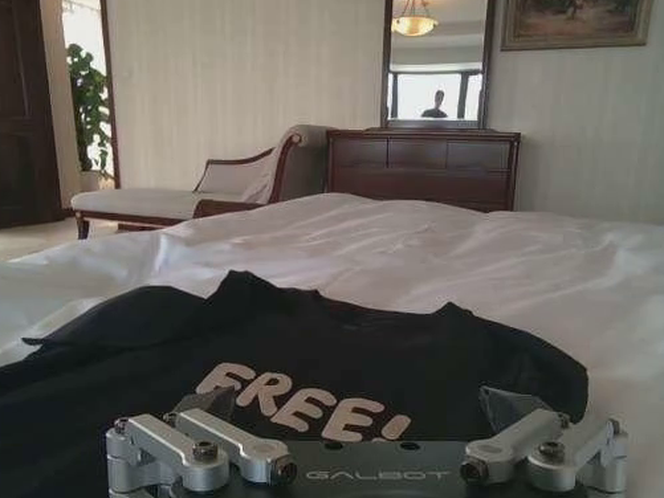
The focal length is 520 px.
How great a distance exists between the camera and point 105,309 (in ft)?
1.60

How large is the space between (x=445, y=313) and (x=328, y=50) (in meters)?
3.36

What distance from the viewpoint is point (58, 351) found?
437mm

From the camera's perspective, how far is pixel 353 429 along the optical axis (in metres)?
0.38

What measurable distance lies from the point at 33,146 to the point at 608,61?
4.39m

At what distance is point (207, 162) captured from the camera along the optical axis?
13.255 feet

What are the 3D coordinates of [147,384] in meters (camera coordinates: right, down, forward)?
(-0.150, 0.111, 0.416)

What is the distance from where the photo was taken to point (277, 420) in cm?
38.5

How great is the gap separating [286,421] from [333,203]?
1.20 meters

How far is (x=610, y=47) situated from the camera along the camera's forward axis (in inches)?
119.10

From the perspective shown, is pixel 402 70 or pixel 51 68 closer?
pixel 402 70

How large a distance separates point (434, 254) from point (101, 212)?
327.6 centimetres

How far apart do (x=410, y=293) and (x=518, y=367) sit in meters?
0.24

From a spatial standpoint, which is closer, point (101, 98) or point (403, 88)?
point (403, 88)

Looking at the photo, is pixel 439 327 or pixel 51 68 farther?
pixel 51 68

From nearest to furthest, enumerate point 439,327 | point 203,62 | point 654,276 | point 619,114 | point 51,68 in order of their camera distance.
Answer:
point 439,327 → point 654,276 → point 619,114 → point 203,62 → point 51,68

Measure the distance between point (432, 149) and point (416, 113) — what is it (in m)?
0.53

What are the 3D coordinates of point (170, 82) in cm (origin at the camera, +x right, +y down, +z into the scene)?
(-125.2, -128.5, 408.5)

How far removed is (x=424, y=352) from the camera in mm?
484

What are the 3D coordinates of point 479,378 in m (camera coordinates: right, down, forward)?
(0.129, 0.114, 0.451)

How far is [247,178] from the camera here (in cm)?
385.1

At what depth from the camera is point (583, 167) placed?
3.18 metres

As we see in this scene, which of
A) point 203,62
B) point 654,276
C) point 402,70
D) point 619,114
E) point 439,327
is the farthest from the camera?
point 203,62
